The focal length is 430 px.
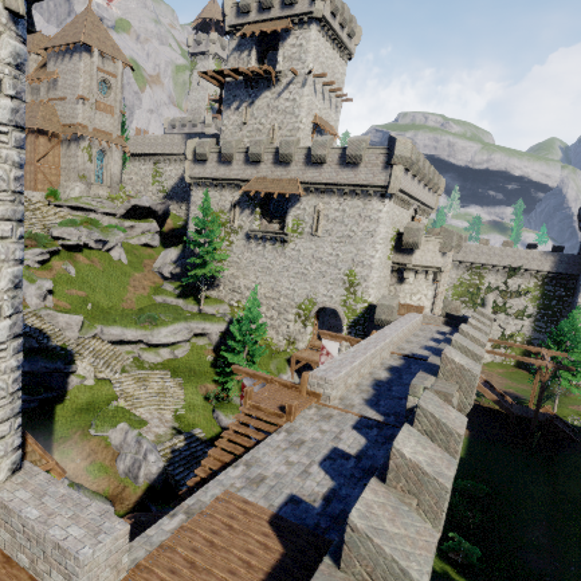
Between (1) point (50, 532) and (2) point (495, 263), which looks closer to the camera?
(1) point (50, 532)

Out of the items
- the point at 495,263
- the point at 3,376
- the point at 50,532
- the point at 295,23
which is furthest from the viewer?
the point at 495,263

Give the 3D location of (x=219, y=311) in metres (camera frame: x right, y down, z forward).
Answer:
(-6.81, 2.02, 39.67)

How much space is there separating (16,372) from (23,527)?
268cm

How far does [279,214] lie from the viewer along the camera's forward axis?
131ft

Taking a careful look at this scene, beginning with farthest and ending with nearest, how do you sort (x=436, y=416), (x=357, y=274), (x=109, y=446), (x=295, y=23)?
(x=295, y=23), (x=357, y=274), (x=109, y=446), (x=436, y=416)

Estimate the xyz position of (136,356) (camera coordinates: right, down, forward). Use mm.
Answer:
(-12418, 5256, 32958)

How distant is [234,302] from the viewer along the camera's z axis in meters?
40.6

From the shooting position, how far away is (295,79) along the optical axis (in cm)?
4309

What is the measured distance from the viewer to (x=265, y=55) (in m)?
45.7

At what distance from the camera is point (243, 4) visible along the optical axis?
4379 centimetres

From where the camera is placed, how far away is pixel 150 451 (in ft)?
76.1

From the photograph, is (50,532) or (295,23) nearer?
(50,532)

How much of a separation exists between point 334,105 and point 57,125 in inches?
1211

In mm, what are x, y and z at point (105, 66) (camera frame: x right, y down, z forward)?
(-20572, -24740, 46100)

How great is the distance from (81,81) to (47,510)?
160 feet

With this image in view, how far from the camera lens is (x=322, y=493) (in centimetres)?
1063

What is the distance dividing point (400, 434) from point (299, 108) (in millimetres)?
39367

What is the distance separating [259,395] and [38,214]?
3676 centimetres

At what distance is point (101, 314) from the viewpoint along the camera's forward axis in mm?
33980

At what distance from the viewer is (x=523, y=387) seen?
57.0m

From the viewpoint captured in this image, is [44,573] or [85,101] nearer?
[44,573]

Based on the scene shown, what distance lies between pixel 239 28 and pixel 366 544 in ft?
163
